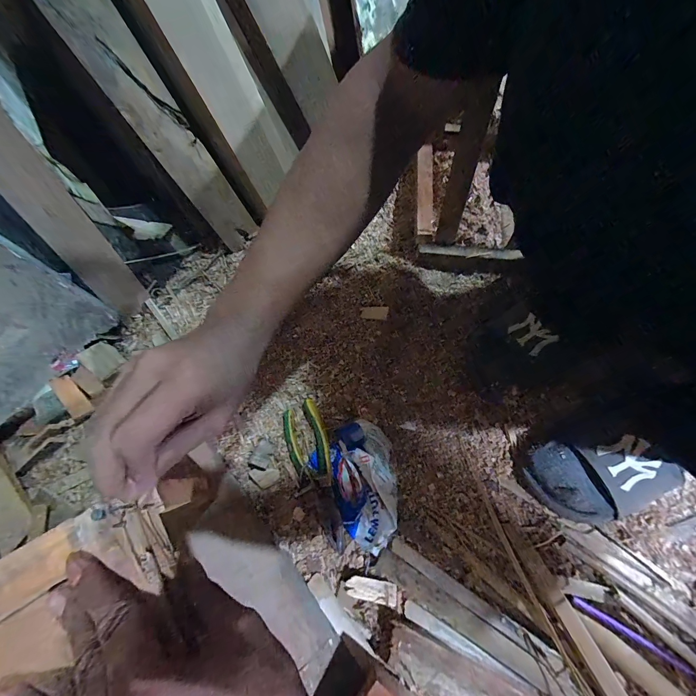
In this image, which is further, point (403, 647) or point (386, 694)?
point (403, 647)

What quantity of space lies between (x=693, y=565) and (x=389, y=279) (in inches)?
19.34

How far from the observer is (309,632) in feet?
1.108

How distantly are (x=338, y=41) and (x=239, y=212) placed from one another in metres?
0.403

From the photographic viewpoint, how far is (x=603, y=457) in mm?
366

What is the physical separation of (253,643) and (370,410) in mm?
264

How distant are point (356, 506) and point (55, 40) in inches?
22.20

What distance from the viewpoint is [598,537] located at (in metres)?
0.373

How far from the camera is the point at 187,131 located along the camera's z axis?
387 millimetres

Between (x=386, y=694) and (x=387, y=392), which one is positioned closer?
(x=386, y=694)

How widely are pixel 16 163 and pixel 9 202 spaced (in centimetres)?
4.2

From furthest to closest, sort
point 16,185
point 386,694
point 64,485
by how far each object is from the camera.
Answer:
1. point 64,485
2. point 16,185
3. point 386,694

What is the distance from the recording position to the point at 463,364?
46.0 centimetres

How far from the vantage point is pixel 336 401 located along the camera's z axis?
427 millimetres

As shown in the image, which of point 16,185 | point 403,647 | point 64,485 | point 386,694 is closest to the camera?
point 386,694

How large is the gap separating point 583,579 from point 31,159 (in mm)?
765

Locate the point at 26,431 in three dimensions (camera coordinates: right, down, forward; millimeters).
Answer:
(-448, 116, 451)

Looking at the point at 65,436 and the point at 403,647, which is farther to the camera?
the point at 65,436

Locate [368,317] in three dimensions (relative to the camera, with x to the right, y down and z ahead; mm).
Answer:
(30, -44, 462)

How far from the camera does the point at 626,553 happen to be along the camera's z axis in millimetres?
367

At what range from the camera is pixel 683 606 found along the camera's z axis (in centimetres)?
34.4

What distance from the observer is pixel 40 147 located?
0.364m

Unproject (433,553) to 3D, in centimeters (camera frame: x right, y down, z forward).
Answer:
(9.6, 23.2, 36.5)
